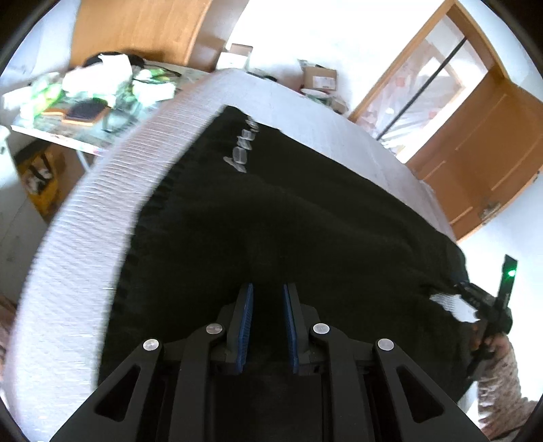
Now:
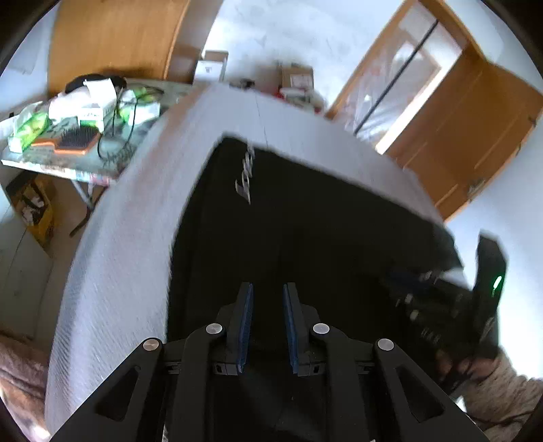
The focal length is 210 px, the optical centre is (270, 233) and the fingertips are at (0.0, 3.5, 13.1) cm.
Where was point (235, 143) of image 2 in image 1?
[235, 113]
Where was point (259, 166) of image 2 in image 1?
[259, 140]
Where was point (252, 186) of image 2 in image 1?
[249, 159]
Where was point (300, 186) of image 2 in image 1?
[306, 169]
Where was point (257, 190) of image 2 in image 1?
[254, 165]
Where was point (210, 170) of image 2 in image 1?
[201, 137]
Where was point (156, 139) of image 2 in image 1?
[157, 112]
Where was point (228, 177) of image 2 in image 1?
[221, 147]
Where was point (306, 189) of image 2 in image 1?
[312, 174]
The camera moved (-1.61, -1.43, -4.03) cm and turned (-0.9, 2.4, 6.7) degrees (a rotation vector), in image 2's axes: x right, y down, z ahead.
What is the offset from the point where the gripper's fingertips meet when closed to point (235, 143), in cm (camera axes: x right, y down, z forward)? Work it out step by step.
Match in image 1: (235, 113)
Lens distortion: too large to triangulate
Depth ≈ 21.8 cm
Right of the camera ≈ -3.9 cm
Down from the camera ≈ -10.1 cm
Offset = (right, down, depth) - fingertips = (-3.9, -10.1, 21.8) - (0.0, 3.5, 13.1) = (-3.9, -13.6, 8.7) cm
Between the fingers? no
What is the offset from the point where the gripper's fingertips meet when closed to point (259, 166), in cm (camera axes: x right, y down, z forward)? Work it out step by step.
Match in image 1: (259, 140)
Lens distortion: too large to triangulate
Depth ≈ 22.9 cm
Right of the camera ≈ -1.3 cm
Down from the camera ≈ -7.6 cm
Offset = (right, down, depth) - fingertips = (-1.3, -7.6, 22.9) - (0.0, 3.5, 13.1) = (-1.3, -11.1, 9.8) cm
Between the fingers? no
